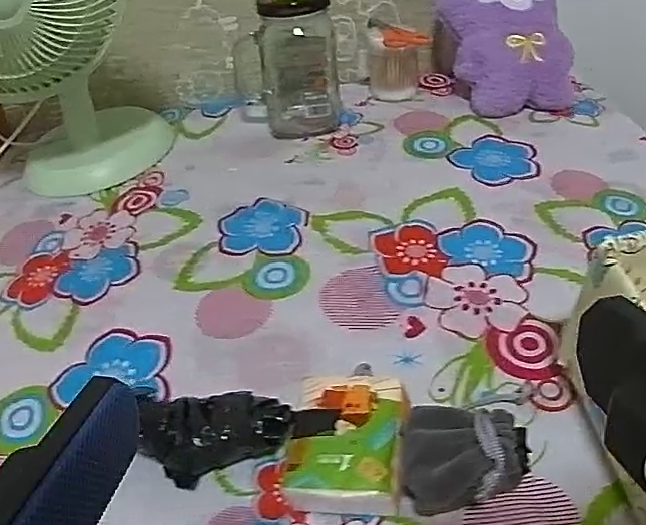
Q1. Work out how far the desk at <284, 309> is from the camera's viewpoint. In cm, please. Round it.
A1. ~41 cm

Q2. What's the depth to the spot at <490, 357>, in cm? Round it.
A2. ~36 cm

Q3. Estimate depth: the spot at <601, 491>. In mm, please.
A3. ~272 mm

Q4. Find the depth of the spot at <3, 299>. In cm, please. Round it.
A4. ~45 cm

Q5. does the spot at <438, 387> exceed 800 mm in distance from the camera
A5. nope

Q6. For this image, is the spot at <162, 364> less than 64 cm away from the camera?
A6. yep

